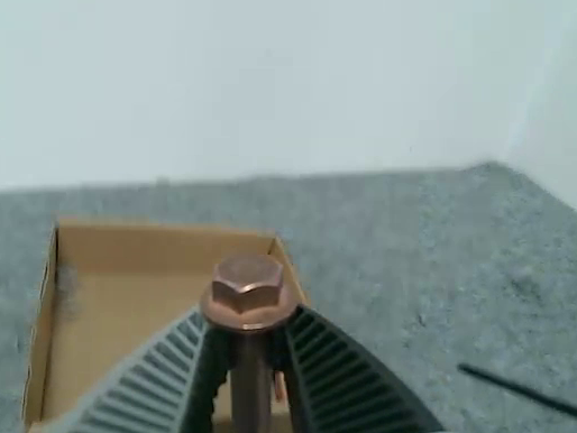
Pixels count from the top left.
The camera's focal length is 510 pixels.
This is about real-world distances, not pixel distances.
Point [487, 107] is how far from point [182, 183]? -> roughly 16.2 inches
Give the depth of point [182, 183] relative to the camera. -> roughly 20.4 inches
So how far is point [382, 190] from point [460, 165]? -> roughly 7.6 inches
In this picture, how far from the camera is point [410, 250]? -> roughly 19.3 inches
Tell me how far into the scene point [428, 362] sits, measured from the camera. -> roughly 14.7 inches
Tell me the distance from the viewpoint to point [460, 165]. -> roughly 28.0 inches
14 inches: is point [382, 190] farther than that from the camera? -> yes
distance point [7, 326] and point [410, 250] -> roughly 13.6 inches
